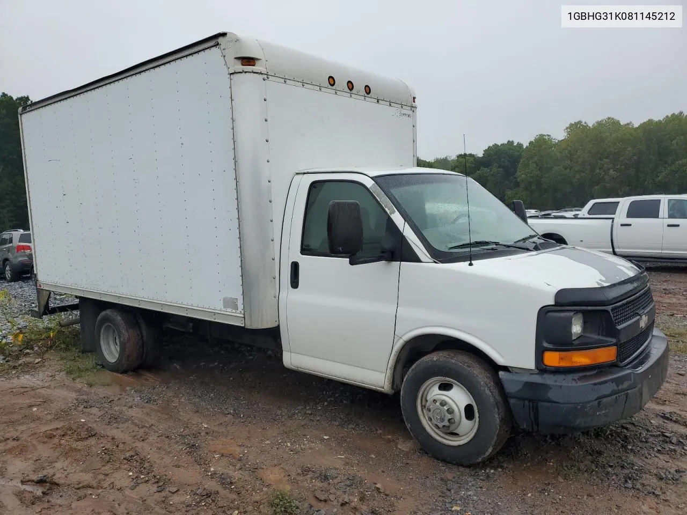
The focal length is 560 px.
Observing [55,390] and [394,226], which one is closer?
[394,226]

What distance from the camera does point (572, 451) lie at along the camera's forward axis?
163 inches

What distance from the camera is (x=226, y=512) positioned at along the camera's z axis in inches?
142

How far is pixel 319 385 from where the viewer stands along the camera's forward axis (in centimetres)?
585

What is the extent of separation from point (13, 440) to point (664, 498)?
5.06 m

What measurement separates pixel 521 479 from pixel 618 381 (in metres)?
0.93

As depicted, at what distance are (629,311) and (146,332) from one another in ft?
16.8

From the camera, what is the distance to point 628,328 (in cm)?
374

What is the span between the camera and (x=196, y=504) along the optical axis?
12.2ft

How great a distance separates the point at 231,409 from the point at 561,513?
309cm

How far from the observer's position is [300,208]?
15.6ft

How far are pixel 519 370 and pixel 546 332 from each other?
1.06 feet

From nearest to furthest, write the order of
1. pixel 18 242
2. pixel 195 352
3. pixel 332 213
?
pixel 332 213, pixel 195 352, pixel 18 242

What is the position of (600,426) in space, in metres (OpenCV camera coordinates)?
(1.62, 1.07, 3.56)

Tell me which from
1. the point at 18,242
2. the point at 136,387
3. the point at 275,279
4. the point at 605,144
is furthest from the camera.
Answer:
the point at 605,144

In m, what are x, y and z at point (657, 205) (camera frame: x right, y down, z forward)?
(7.45, -1.23, 13.41)

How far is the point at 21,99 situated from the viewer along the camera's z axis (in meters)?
43.1

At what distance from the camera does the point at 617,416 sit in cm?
359

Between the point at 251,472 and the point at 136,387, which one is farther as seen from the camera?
the point at 136,387

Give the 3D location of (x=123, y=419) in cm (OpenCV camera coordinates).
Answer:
(-206, 151, 528)

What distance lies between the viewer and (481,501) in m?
3.58

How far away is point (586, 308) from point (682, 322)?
19.2 ft

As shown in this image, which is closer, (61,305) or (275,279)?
(275,279)
